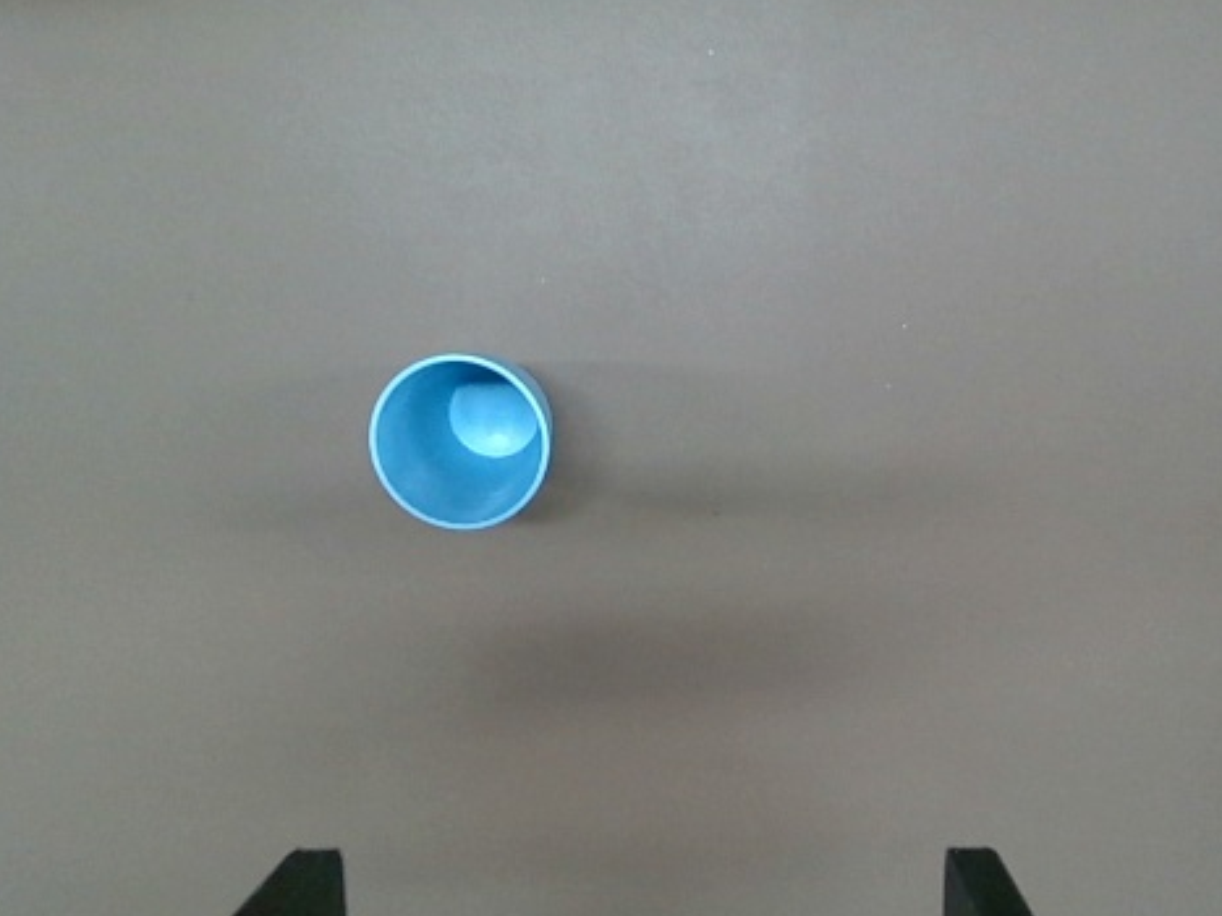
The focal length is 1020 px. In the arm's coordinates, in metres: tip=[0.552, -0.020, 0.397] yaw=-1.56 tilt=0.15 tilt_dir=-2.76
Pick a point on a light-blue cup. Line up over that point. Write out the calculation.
Light-blue cup: at (461, 422)
Going straight down, the gripper lands at: (652, 436)
Error right in the image: about -0.102 m
Error up in the image: about 0.011 m
Image right, in the arm's axes = (cos(yaw), sin(yaw)) = (cos(-1.56), sin(-1.56)) = (0.011, -1.000)
Image up, in the arm's axes = (-sin(yaw), cos(yaw)) = (1.000, 0.011)
Move = error right * image right + error up * image up = -0.102 * (0.011, -1.000) + 0.011 * (1.000, 0.011) = (0.010, 0.102) m
Goal = tip + move = (0.552, -0.020) + (0.010, 0.102) = (0.562, 0.082) m
Length of the move = sqrt(0.010^2 + 0.102^2) = 0.102 m
Lined up already (within 0.02 m)? 0.102 >= 0.02, so no
